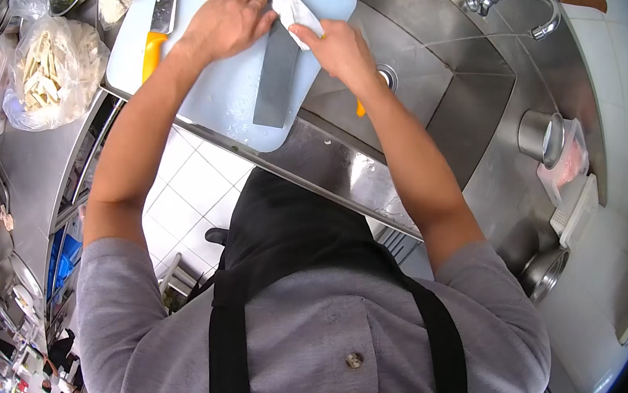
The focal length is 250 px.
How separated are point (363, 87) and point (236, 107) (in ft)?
0.70

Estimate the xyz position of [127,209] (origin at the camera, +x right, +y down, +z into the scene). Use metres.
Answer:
(-0.194, 0.019, 0.202)

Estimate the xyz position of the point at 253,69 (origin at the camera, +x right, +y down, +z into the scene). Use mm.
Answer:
(-98, -204, 349)

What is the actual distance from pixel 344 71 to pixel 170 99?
0.22 metres

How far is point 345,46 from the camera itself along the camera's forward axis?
280 mm

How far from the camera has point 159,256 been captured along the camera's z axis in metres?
1.55

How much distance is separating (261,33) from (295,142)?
0.686 ft

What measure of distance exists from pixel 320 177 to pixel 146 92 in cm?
34.7

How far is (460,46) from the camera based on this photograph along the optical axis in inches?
22.44

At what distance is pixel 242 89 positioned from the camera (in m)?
0.36

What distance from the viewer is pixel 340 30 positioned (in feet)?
0.91

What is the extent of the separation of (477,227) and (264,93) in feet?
1.19

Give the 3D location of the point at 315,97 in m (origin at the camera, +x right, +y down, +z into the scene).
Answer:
(0.007, -0.297, 0.695)

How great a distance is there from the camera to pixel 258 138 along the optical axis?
0.41 metres

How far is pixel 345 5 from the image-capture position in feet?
1.04

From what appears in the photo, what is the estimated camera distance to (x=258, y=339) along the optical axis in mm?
159

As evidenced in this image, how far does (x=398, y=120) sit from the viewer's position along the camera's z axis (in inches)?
11.41
